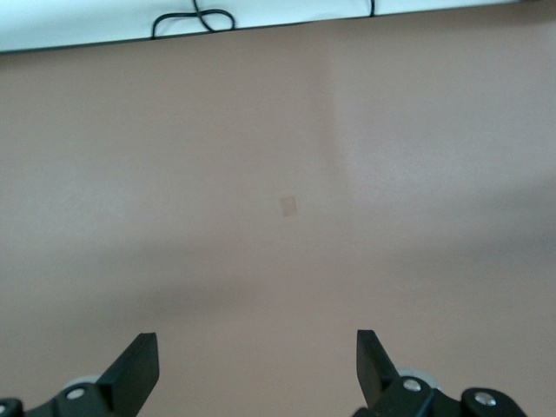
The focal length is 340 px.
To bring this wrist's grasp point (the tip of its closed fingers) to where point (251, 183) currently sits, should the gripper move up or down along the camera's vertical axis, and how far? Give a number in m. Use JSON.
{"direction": "up", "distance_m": 0.106}

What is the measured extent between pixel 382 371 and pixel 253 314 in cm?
44.1

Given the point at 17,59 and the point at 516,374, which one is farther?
the point at 516,374

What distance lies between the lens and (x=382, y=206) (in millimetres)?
528

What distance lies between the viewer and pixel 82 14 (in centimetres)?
47.5

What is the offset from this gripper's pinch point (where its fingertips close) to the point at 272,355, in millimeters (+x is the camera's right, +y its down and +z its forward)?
(-3, 169, 376)

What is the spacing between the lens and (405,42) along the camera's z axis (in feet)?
1.68

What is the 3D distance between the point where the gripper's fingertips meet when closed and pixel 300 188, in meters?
0.38

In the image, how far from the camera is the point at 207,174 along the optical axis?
0.52m

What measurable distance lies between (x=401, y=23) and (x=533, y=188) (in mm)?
333

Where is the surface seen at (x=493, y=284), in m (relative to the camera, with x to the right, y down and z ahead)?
(0.343, 0.116, 0.537)

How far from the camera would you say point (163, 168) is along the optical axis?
0.52m

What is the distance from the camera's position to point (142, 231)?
0.53m

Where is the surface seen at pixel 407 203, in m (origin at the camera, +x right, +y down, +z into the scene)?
(0.198, -0.013, 0.528)

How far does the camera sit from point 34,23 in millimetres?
480

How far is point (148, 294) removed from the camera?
53.1cm

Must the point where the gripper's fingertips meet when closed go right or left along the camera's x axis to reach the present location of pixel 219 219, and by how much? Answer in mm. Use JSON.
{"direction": "left", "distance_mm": 85}

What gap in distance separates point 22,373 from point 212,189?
16.69 inches

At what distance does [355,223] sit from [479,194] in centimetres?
20.3

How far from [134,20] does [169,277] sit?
38.9 cm

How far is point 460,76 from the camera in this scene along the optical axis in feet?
1.70

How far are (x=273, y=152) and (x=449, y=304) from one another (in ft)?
1.22

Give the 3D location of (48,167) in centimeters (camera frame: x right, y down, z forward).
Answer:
(-36.0, -7.0, 51.7)
